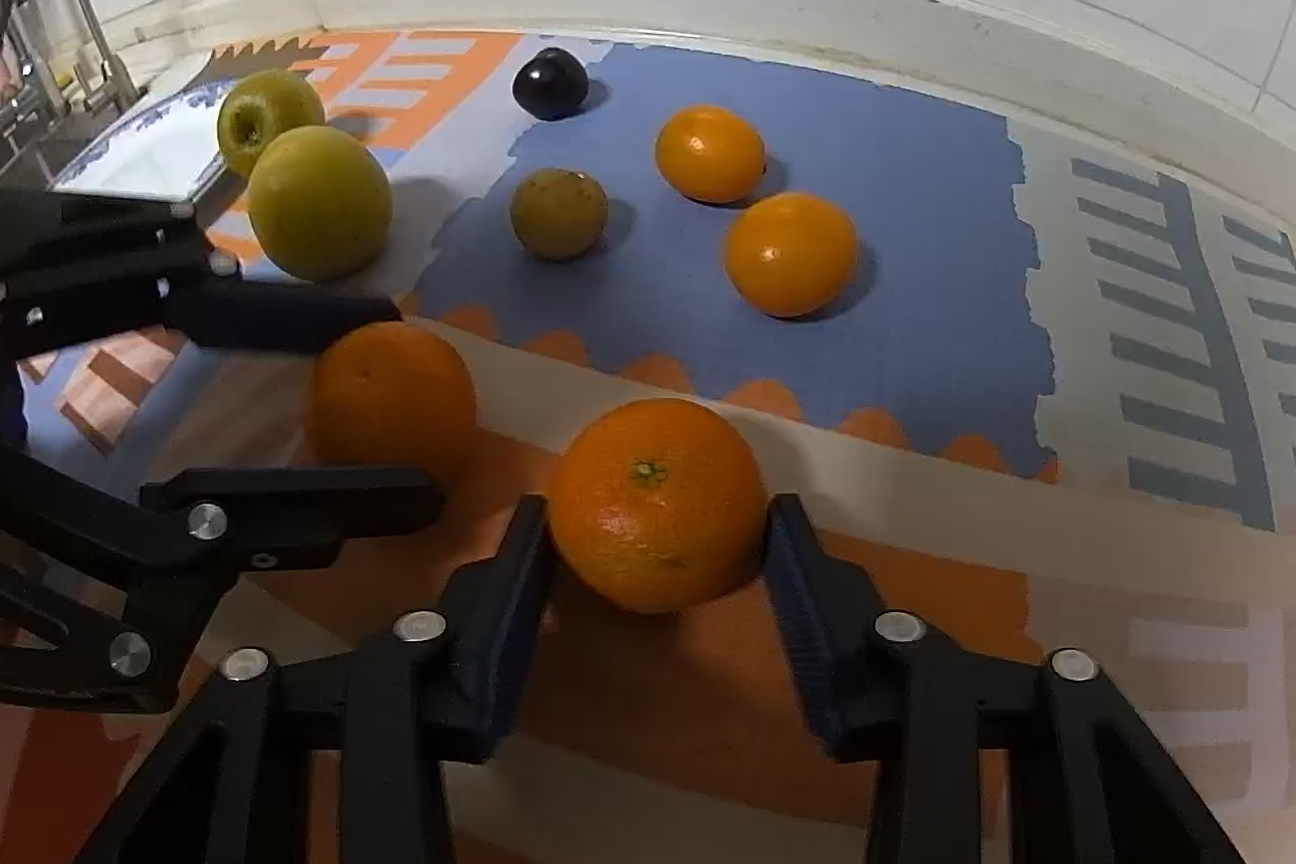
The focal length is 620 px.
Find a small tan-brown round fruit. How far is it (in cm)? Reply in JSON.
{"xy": [557, 206], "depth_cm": 16.6}
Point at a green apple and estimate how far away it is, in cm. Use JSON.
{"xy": [270, 103], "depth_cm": 19.4}
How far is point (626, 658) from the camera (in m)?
0.11
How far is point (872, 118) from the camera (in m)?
0.23
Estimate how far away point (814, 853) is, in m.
0.08
